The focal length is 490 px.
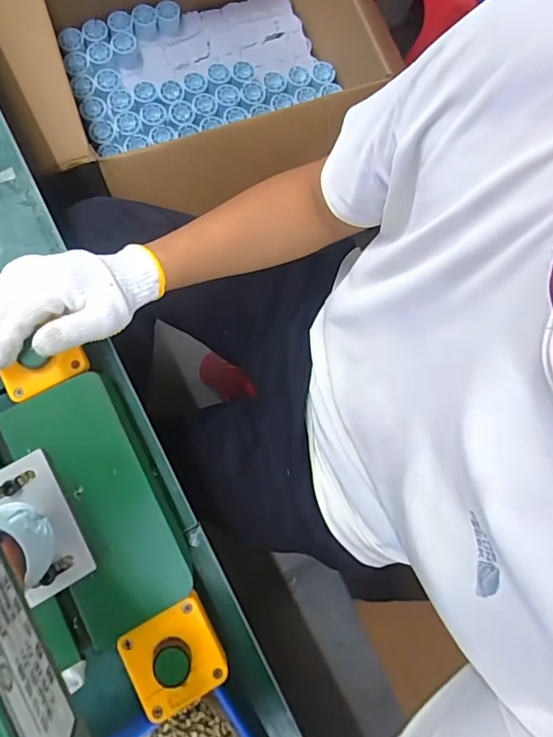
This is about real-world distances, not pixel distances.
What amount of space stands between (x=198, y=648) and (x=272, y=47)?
1.190 meters

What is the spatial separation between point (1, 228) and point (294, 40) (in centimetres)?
97.7

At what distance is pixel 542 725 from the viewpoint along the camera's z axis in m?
0.280

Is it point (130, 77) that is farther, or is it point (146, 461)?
point (130, 77)

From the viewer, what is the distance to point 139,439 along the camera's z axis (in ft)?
1.532

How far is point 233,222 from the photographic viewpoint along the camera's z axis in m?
0.485

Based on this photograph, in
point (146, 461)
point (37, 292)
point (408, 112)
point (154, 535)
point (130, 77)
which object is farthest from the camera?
point (130, 77)

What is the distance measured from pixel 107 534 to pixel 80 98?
0.945 m

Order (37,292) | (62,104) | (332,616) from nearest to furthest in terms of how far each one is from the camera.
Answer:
(37,292) → (62,104) → (332,616)

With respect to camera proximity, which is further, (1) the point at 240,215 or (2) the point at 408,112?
(1) the point at 240,215

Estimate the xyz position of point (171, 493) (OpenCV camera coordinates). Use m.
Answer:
(-0.101, 0.110, 0.476)

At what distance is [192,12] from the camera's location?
1038 millimetres

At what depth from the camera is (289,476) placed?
0.632m

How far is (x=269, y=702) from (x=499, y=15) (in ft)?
1.794

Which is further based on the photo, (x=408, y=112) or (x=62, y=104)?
(x=62, y=104)

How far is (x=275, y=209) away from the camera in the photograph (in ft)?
1.631

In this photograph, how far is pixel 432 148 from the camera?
31.6 cm

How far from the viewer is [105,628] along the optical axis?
15.84 inches

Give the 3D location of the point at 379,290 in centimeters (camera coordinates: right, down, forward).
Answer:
(8.4, -7.1, 42.9)

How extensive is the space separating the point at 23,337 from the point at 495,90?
0.361 metres

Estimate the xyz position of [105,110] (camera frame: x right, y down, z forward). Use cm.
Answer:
(-37.2, -55.9, 95.1)

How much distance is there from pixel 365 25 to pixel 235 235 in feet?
2.602

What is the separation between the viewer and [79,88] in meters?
0.946
